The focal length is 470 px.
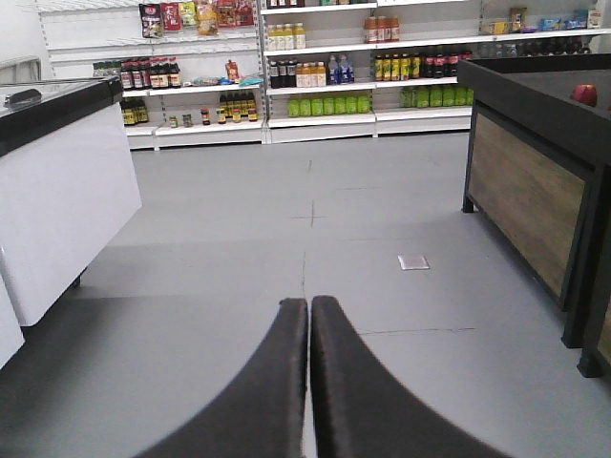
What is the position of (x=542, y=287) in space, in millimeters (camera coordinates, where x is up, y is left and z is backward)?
(-253, -818, -1629)

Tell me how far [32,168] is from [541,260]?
1.593 metres

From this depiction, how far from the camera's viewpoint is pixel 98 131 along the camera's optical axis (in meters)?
1.590

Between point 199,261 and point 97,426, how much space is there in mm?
915

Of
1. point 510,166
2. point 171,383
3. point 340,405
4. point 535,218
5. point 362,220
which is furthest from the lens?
point 362,220

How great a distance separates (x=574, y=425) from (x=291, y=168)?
2413 mm

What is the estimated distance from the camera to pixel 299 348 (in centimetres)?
9.1

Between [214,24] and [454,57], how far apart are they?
1999mm

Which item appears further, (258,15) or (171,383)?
(258,15)

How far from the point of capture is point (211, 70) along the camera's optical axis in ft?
13.579

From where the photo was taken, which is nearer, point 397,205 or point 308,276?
point 308,276

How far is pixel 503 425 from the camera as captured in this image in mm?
1239

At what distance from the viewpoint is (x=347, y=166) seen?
329.8 centimetres

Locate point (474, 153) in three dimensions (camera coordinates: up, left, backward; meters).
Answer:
(0.291, -0.814, -2.256)

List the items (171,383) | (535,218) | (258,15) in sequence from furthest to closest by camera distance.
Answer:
(258,15)
(535,218)
(171,383)

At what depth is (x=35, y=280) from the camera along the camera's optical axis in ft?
4.064

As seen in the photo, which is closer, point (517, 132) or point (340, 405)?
point (340, 405)

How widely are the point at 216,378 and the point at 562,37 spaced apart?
12.660 ft

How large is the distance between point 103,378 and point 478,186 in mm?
1745

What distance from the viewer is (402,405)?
7.2 cm

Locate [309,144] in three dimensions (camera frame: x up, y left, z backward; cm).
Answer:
(57.1, -4.9, -387.0)

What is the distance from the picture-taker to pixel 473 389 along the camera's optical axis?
4.446 ft

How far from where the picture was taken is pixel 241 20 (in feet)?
12.989
